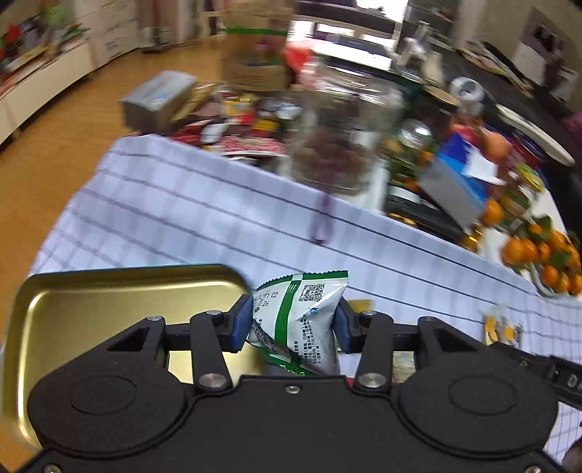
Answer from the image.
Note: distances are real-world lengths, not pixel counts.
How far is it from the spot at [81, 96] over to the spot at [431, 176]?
~183.0 cm
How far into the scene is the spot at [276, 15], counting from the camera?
~36.3 cm
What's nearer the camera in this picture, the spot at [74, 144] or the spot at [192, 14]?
the spot at [74, 144]
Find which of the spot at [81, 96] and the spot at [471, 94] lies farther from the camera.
the spot at [81, 96]
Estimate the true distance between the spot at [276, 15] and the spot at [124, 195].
~39.4 cm
